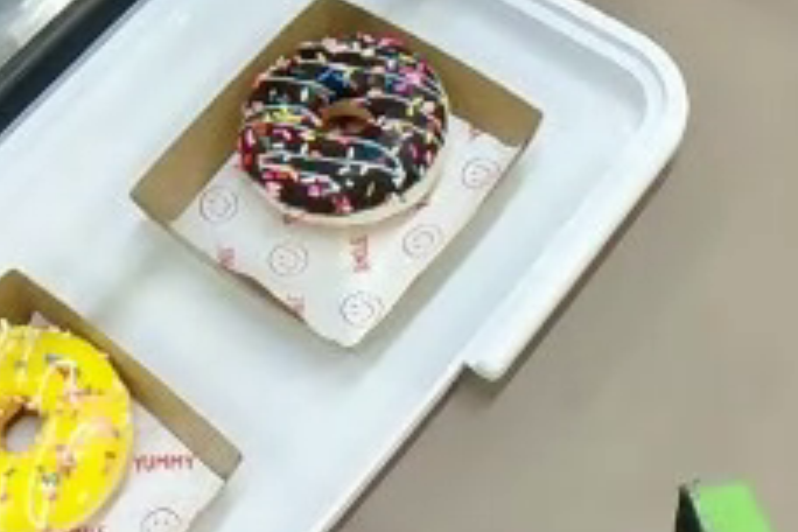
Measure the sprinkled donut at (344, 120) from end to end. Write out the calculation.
Real size ~ 9.0 cm
Endpoints: (245, 107), (442, 143)
Size in pixels = sqrt((442 - 245)**2 + (143 - 107)**2) = 200 px
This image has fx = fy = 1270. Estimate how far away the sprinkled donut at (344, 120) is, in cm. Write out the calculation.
Depth = focal length * real size / size in pixels = 1270 * 9.0 / 200 = 57.1 cm
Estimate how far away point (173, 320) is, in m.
0.560
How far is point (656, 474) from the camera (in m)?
0.498
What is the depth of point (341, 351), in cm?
54.2
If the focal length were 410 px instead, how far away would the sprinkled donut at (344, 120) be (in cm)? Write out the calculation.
Depth = focal length * real size / size in pixels = 410 * 9.0 / 200 = 18.4 cm
